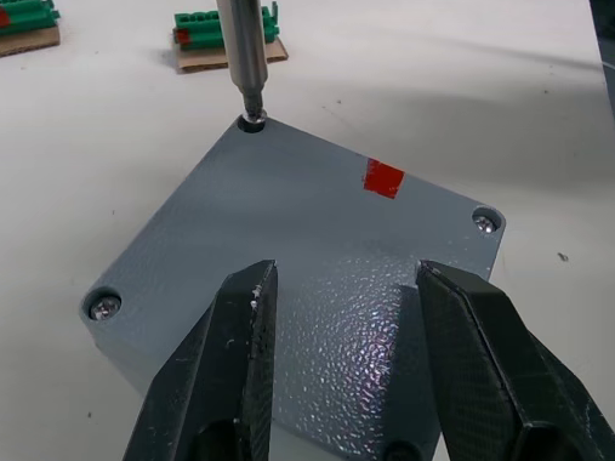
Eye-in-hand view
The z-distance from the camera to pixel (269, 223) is 11.3 cm.
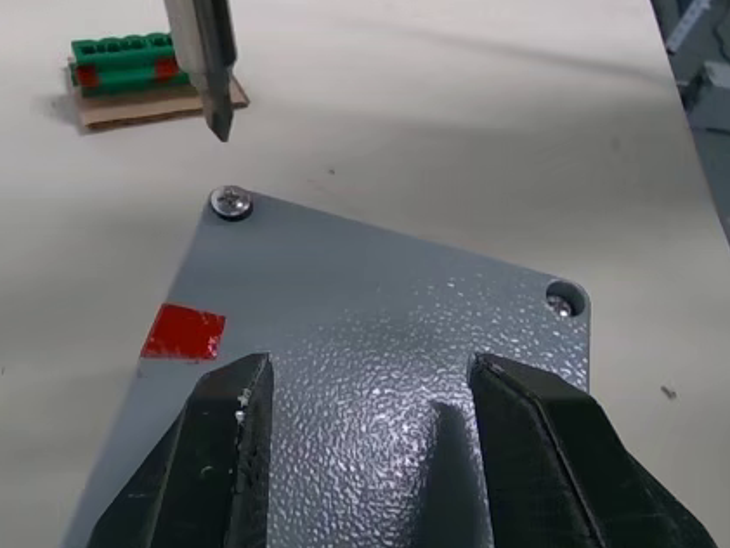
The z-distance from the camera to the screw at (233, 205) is 13.3 cm.
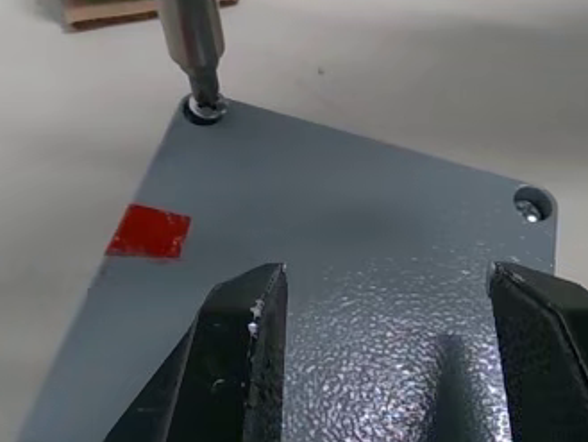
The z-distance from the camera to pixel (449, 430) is 9.7 cm.
